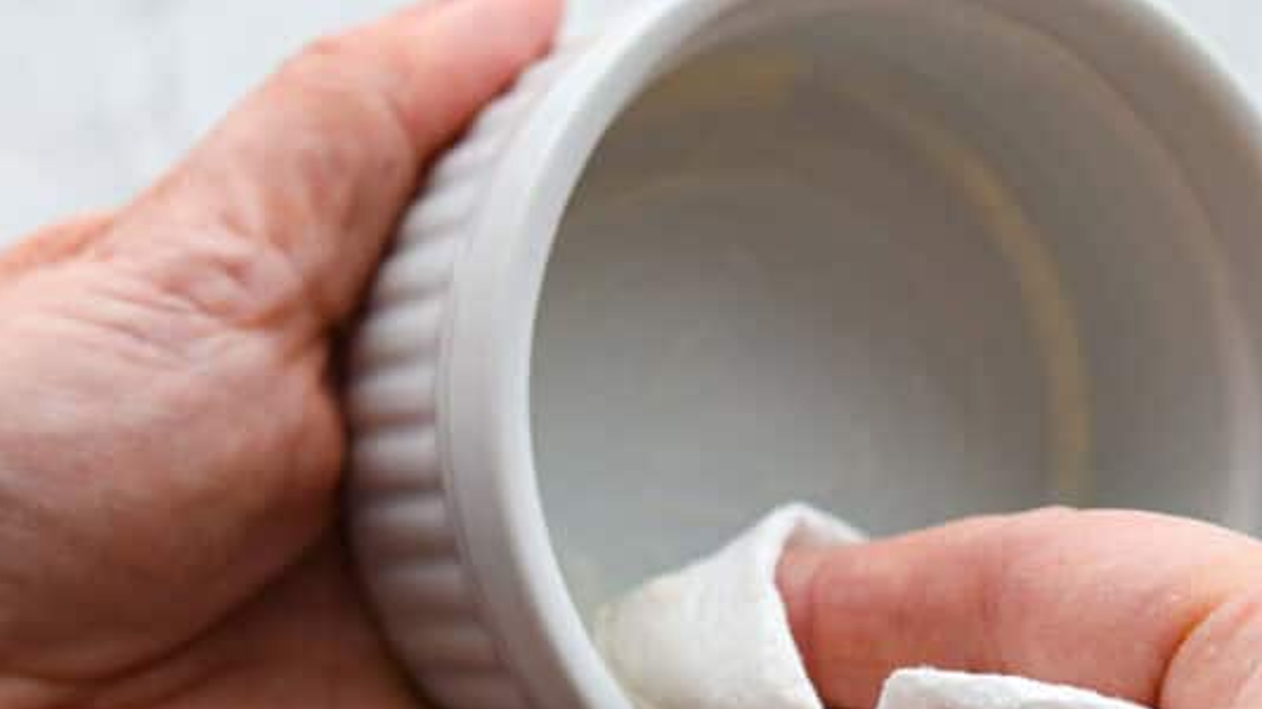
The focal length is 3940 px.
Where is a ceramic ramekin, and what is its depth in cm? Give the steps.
Position in the image: (825, 317)
Edges: (358, 530), (1260, 121)
Apparent size = √((1260 − 358)² + (530 − 121)²) = 990 px
True size ≈ 9.5 cm
Depth = focal length × true size ÷ apparent size = 3940 × 9.5 ÷ 990 = 37.8 cm
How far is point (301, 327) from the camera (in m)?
0.363
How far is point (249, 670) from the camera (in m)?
0.378
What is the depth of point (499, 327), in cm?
33.6
